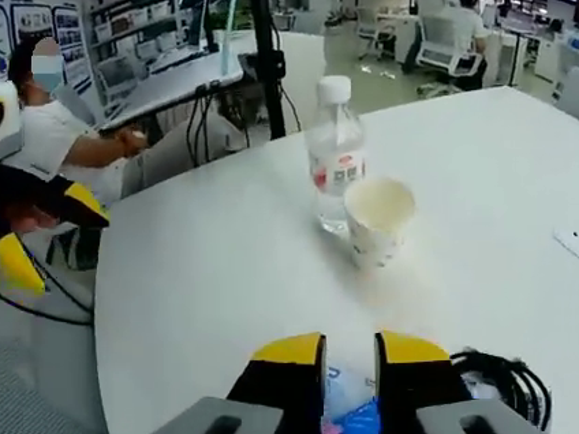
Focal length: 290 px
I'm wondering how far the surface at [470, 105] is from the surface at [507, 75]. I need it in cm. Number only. 335.5
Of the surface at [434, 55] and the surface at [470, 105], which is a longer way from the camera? surface at [434, 55]
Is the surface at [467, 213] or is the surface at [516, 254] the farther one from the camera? surface at [467, 213]
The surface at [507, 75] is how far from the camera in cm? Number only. 255.5
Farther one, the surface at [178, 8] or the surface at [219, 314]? surface at [178, 8]
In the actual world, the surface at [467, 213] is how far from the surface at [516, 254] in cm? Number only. 8.8
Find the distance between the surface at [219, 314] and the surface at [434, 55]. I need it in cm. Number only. 292.6
